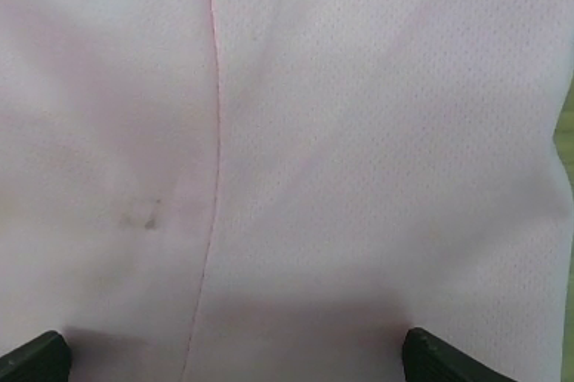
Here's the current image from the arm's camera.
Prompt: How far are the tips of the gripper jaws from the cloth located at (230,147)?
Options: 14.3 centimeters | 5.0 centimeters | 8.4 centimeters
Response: 5.0 centimeters

